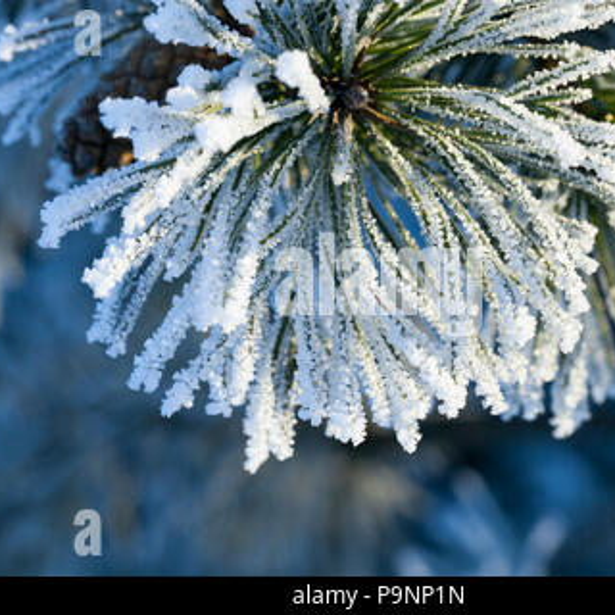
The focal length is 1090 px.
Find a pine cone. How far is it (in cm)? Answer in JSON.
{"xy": [125, 83], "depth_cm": 19.3}
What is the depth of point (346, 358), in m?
0.161
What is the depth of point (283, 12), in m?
0.159
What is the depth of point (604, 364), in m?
0.201
